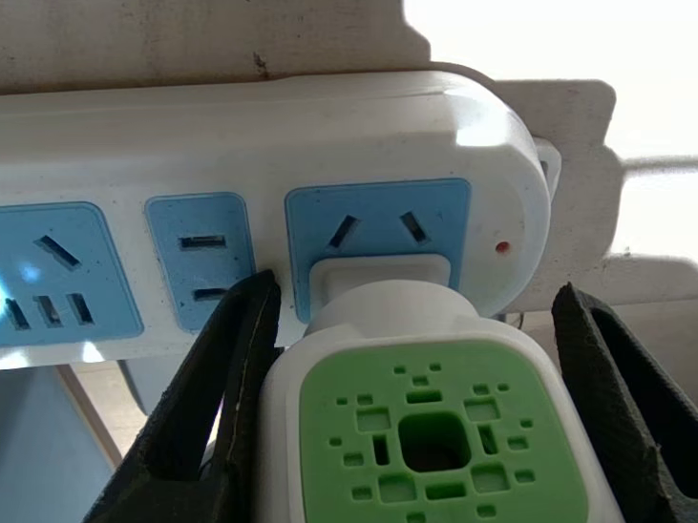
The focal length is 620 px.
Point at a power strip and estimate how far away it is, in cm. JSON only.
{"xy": [19, 231], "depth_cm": 12.7}
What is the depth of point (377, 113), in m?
0.123
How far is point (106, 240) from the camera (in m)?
0.131
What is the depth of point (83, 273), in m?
0.136
